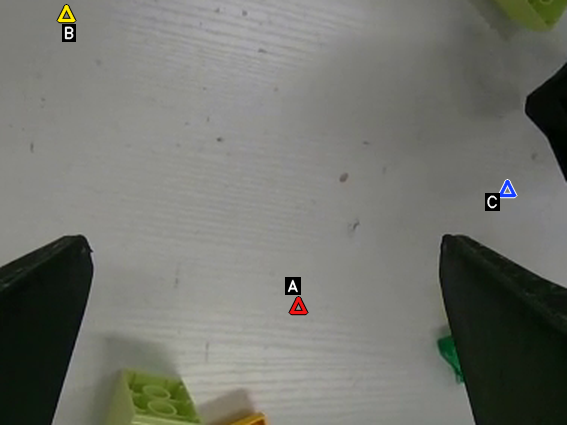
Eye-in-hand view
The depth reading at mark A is 31 centimeters.
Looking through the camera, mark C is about 35 centimeters away.
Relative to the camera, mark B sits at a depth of 25 centimeters.
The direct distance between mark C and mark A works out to 15 centimeters.
